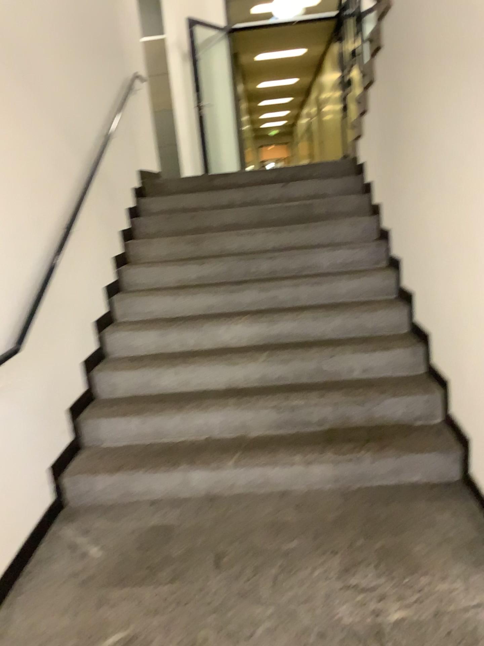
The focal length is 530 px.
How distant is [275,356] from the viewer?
10.4 ft

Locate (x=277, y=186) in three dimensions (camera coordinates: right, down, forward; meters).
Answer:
(0.32, -1.15, 4.73)

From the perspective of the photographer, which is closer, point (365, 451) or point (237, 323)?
point (365, 451)

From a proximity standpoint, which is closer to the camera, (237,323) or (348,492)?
(348,492)

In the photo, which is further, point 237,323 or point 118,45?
point 118,45

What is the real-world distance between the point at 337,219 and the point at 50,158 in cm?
222

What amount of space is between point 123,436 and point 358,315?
62.8 inches

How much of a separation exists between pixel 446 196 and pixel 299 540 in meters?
1.59

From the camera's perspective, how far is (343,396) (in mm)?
2912

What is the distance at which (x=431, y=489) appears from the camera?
2.46m

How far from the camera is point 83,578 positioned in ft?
6.85

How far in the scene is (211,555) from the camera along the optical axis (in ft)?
7.05

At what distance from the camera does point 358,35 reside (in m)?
3.92

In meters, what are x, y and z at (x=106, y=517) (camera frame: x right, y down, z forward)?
(-0.63, 0.94, 2.49)

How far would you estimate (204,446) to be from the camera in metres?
2.74

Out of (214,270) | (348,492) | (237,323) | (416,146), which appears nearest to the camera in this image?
(348,492)

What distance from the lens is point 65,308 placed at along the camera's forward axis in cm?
288

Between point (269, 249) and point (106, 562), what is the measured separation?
8.15ft

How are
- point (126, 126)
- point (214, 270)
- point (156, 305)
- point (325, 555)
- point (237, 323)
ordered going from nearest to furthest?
point (325, 555), point (237, 323), point (156, 305), point (214, 270), point (126, 126)

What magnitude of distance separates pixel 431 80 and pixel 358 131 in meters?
1.95

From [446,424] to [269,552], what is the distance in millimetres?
1173

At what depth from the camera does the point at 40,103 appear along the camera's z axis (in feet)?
9.01

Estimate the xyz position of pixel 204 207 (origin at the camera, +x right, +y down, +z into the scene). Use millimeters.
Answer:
(-316, -936, 4586)
